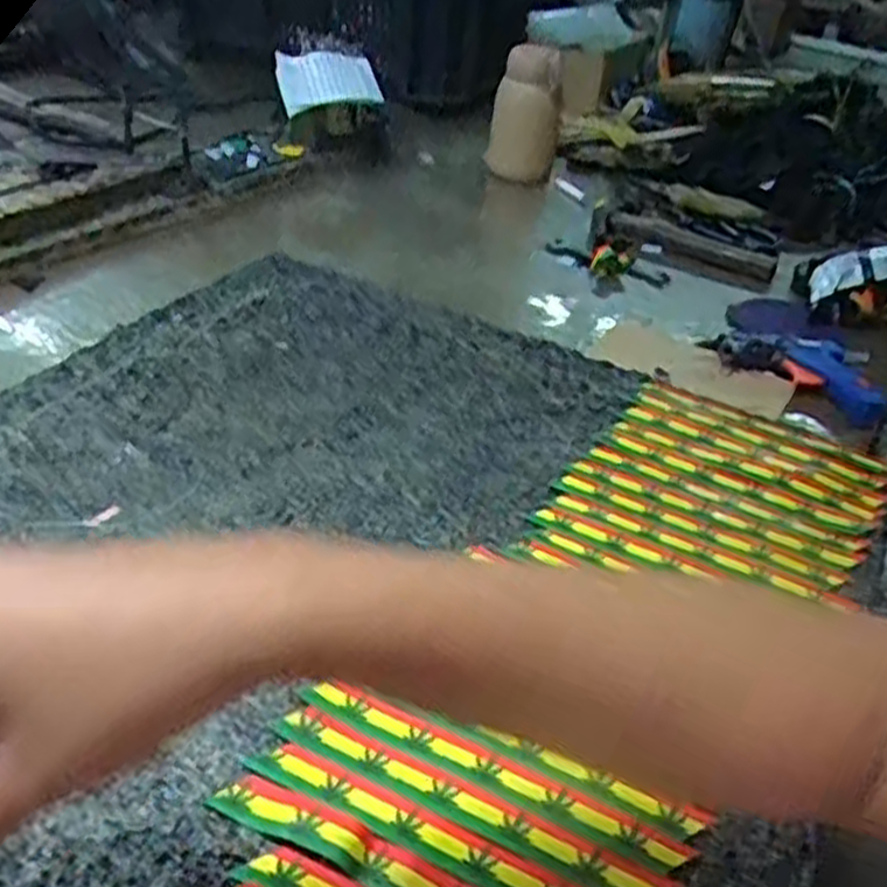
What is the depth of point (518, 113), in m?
1.018
